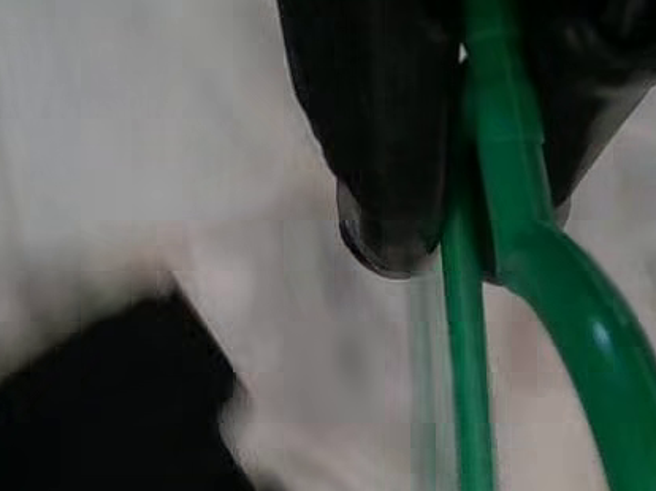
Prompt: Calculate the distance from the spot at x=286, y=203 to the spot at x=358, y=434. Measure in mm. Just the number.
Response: 294

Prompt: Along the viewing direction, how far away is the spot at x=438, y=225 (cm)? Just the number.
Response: 7.7

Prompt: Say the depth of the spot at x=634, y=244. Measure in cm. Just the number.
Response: 61.1

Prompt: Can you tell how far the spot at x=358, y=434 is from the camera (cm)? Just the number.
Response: 76.2

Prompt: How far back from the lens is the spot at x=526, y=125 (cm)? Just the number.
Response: 6.3

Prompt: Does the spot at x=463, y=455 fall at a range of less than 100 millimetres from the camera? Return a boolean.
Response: true

